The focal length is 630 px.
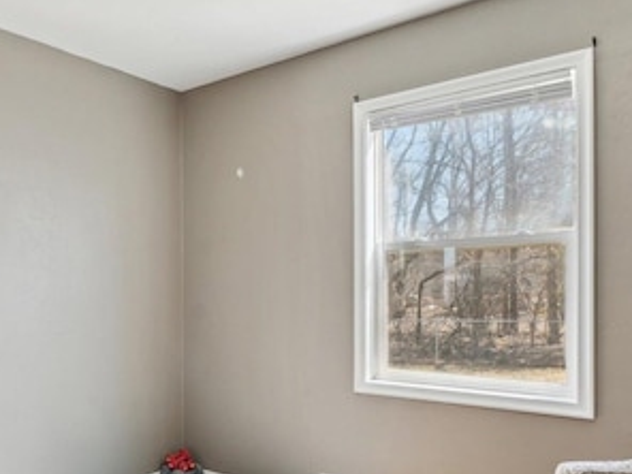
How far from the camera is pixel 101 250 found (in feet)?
11.1

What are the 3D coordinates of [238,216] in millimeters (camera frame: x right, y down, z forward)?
(-471, -114, 3743)

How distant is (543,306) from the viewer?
2974 mm

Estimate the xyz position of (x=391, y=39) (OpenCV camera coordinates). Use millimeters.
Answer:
(323, -934, 3362)

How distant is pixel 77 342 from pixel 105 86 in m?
1.44

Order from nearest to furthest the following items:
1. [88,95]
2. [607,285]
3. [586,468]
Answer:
1. [586,468]
2. [607,285]
3. [88,95]

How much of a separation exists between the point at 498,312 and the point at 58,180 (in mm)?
2227

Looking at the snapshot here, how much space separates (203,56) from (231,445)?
2.21m

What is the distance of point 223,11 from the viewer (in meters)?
3.01

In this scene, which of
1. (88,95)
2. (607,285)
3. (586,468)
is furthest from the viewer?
(88,95)

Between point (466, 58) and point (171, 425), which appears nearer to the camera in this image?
point (466, 58)

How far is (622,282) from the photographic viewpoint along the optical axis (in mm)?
2781

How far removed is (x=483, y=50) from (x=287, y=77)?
3.33ft

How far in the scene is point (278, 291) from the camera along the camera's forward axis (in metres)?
3.57

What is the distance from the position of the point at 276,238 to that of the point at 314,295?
15.7 inches

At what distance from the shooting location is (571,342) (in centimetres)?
287

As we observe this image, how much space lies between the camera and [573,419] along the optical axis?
2.80 m

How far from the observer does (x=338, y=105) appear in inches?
137

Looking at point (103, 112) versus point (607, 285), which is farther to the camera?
point (103, 112)

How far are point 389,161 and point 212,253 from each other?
1159 mm

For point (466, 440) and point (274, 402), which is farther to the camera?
point (274, 402)

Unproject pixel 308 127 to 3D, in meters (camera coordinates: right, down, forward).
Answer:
(-0.07, -0.57, 3.55)

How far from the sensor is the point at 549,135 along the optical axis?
9.89 feet
